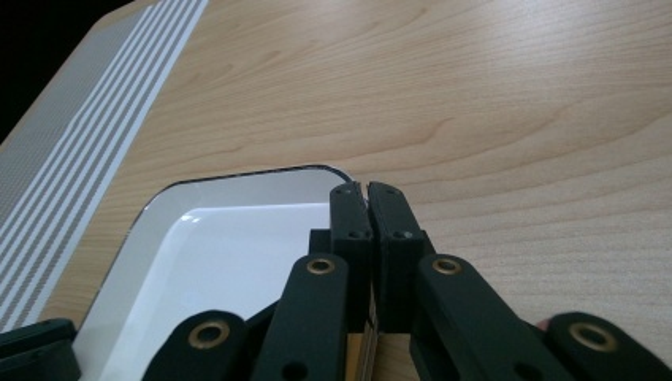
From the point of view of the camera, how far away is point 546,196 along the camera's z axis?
0.14 m

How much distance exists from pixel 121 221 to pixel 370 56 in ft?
0.70

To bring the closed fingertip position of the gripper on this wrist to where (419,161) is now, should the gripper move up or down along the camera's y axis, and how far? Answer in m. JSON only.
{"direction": "up", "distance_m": 0.021}

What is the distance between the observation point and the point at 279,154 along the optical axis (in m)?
0.21

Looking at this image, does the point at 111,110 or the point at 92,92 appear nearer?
the point at 111,110

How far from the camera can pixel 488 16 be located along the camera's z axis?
196mm

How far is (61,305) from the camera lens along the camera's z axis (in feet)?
0.77

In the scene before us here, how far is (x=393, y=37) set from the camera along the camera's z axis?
0.22 meters

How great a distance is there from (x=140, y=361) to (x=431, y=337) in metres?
0.16

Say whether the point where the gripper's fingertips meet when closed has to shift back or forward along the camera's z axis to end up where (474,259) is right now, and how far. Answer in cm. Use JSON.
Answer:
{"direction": "forward", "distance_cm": 2.3}

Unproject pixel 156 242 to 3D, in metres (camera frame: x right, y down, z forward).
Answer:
(-0.103, 0.030, 0.197)

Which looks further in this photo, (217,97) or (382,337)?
(217,97)

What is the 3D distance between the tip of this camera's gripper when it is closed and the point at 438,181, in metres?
0.06

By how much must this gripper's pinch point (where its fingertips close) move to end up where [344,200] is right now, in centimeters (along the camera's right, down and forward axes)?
(-0.6, -0.4, -1.9)

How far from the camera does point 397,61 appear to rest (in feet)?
0.69

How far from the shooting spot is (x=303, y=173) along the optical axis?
0.16 meters

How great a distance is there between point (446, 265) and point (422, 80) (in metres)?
0.15

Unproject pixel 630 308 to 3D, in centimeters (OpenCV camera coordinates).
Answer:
(9.3, 3.7, 10.7)

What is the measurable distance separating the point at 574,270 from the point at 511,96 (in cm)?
8.6

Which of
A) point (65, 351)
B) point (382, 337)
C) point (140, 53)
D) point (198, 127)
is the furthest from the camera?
point (140, 53)

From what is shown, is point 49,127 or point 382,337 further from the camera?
point 49,127

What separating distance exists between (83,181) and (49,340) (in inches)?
7.53

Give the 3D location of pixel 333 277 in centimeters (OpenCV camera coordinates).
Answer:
(0.0, 1.7, 6.7)

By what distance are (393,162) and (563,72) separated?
8.8cm

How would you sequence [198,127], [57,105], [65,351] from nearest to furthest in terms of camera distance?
1. [65,351]
2. [198,127]
3. [57,105]

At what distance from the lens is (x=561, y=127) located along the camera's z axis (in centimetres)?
14.5

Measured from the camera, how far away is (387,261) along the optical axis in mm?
75
